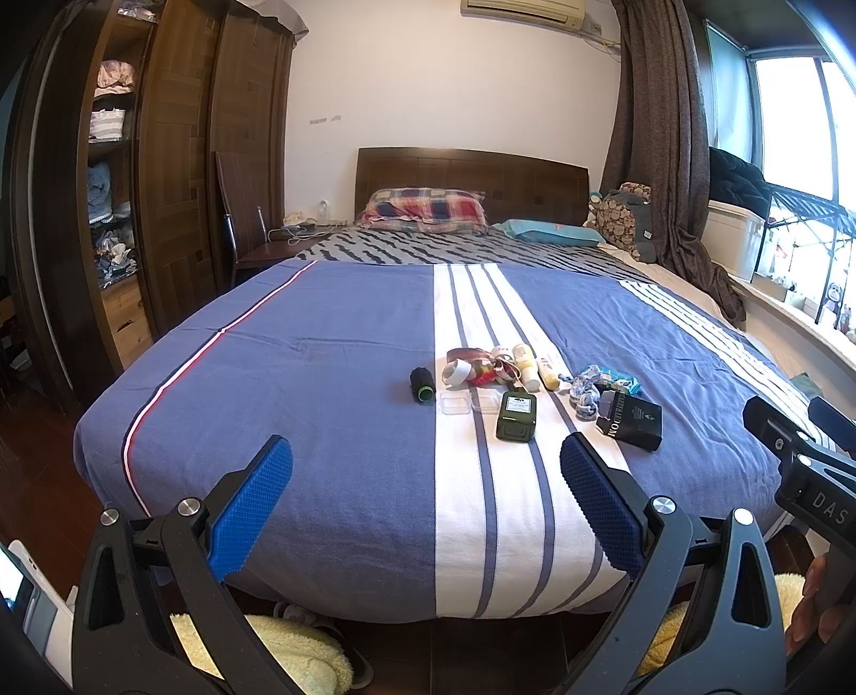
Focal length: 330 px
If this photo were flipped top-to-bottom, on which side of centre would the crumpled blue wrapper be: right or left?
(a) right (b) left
a
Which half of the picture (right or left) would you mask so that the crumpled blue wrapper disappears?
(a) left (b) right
b
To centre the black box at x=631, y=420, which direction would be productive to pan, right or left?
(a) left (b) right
b
